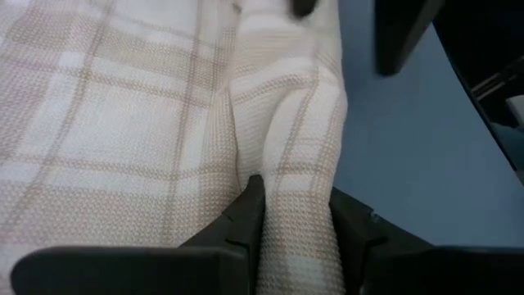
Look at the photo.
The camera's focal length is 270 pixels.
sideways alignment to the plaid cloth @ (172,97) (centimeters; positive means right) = -5.9
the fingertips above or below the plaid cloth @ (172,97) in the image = below
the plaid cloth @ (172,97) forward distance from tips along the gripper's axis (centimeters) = 4.6
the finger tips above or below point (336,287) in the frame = above
